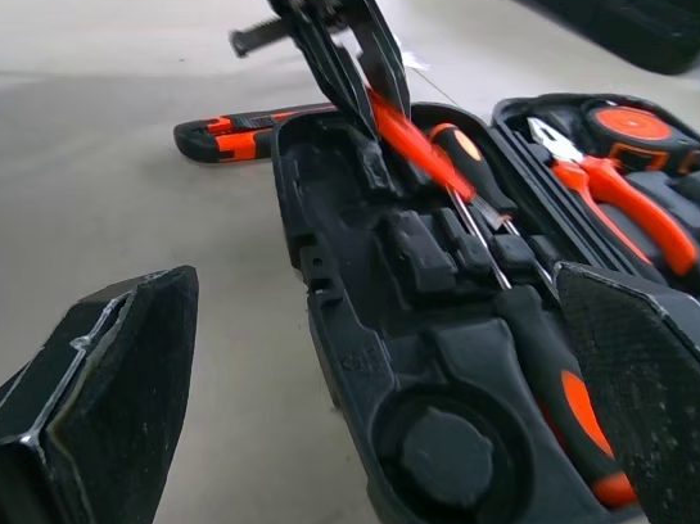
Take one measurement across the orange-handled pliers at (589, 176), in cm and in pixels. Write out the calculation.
True span: about 12.6 cm
Edge pixels: (528, 119), (690, 270)
Span in pixels = sqrt((690 - 528)^2 + (270 - 119)^2) = 221 px
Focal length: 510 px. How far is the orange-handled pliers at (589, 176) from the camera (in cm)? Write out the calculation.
Depth = focal length * true span / span in pixels = 510 * 12.6 / 221 = 29.1 cm
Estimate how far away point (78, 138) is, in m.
0.312
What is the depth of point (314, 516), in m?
0.176
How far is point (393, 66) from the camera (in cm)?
27.9
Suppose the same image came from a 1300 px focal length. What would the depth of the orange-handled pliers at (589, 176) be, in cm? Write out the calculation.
Depth = focal length * true span / span in pixels = 1300 * 12.6 / 221 = 74.1 cm
